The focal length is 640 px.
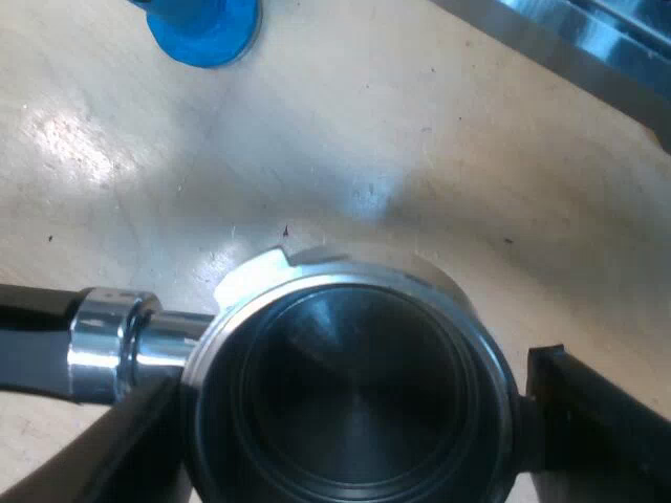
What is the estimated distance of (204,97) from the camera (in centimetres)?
30.2

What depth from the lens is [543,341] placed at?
0.296 metres

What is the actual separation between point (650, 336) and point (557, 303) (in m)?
0.043

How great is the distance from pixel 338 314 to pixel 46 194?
0.812 ft

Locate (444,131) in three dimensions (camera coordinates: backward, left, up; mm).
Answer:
(-289, -45, 59)

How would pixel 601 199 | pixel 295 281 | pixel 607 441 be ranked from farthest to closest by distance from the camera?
1. pixel 601 199
2. pixel 295 281
3. pixel 607 441

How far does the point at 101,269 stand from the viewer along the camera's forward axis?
1.057ft

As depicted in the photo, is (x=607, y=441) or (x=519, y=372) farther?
(x=519, y=372)

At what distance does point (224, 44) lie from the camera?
0.283 metres

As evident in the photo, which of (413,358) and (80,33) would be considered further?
(80,33)

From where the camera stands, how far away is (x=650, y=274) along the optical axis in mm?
285

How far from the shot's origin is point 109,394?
0.480 feet

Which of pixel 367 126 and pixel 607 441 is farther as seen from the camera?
pixel 367 126

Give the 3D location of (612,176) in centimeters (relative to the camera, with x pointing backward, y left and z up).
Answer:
(-28.1, -11.7, 3.8)

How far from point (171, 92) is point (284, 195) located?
0.236ft

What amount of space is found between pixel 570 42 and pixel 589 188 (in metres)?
0.077

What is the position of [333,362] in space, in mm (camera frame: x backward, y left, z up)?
(-127, 2, -20)

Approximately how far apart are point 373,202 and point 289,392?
18.1 cm

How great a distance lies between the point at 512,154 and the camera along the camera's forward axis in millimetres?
286

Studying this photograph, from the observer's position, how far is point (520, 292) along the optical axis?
11.58 inches

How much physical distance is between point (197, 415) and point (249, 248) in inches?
8.11

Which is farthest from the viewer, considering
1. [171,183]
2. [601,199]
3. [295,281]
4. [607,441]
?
[171,183]

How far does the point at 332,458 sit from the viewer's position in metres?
0.125
